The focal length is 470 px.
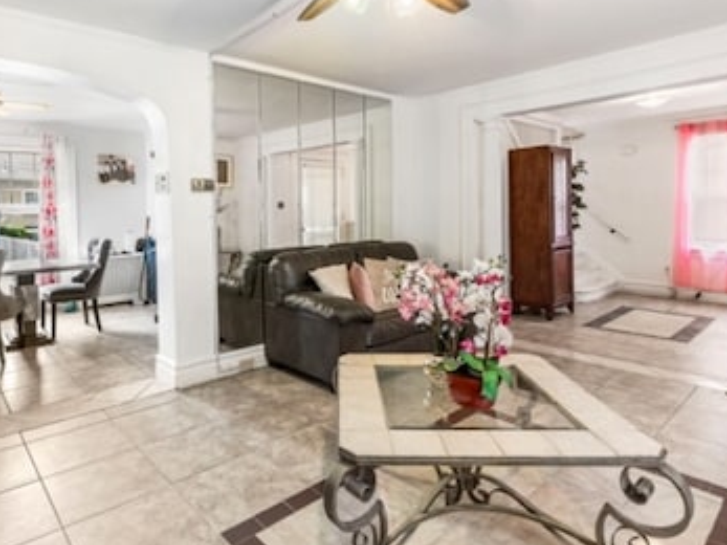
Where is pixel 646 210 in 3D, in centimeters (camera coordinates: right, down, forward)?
(383, -92, 684)

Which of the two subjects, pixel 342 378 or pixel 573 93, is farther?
pixel 573 93

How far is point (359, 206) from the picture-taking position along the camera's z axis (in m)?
4.82

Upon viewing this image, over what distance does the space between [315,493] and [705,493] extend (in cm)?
168

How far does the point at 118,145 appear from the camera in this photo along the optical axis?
617cm

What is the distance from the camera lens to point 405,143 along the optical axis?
5.00 meters

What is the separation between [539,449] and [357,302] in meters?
1.93

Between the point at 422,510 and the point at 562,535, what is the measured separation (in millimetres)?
525

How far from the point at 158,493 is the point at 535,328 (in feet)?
13.0

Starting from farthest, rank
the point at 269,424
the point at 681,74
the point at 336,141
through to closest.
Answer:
the point at 336,141 → the point at 681,74 → the point at 269,424

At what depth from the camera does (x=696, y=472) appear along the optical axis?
2454mm

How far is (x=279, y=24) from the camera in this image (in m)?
2.80

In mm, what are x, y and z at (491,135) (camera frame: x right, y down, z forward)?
(1219, -1386, 4665)

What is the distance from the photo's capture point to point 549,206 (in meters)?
5.21

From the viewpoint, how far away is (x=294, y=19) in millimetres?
2743

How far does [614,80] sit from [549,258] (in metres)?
2.08

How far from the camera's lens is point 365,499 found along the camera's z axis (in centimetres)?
151

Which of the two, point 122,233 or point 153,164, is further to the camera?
point 122,233

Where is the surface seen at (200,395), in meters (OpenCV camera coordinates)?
(-1.14, 0.81, 3.20)

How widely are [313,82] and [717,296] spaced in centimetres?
564

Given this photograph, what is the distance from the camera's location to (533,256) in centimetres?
536

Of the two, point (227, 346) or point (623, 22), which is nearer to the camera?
point (623, 22)

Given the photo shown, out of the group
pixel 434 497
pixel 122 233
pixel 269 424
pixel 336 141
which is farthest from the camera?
pixel 122 233
